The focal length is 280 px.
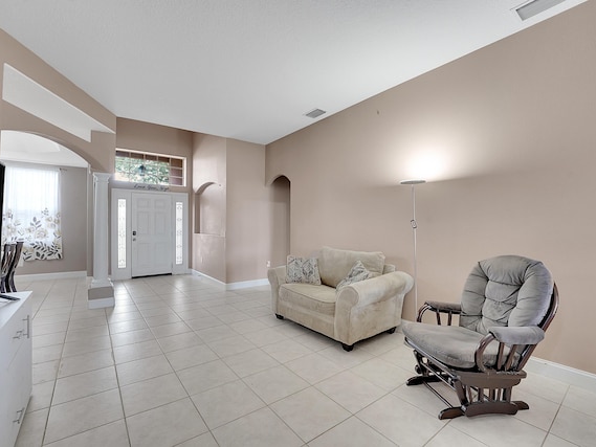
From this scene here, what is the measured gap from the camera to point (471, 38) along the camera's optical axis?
104 inches

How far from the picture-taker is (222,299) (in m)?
4.66

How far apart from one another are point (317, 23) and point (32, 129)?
10.9 feet

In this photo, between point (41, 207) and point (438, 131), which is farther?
point (41, 207)

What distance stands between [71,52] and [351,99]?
10.5 ft

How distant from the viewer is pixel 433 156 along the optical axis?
322 cm

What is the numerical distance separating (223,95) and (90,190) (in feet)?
14.7

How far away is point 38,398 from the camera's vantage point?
77.3 inches

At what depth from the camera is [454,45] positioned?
2.74 m

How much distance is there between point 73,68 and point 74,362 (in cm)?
302

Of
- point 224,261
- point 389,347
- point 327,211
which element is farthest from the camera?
point 224,261

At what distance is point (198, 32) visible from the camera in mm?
2427

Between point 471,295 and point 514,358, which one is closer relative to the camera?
point 514,358

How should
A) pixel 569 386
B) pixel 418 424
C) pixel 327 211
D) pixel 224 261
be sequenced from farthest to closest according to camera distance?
pixel 224 261 → pixel 327 211 → pixel 569 386 → pixel 418 424

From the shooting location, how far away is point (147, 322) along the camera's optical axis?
354 centimetres

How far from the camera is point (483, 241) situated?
2823 mm

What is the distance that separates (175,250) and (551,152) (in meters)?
6.97

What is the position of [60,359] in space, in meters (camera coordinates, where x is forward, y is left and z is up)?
(2.53, 2.25, -1.29)

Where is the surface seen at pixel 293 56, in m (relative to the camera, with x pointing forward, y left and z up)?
(2.80, 0.05, 1.68)

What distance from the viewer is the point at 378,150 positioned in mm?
3764

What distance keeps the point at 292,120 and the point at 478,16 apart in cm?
269

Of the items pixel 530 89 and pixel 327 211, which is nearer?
pixel 530 89

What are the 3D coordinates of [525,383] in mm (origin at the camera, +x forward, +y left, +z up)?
(2413, -1874, -1327)
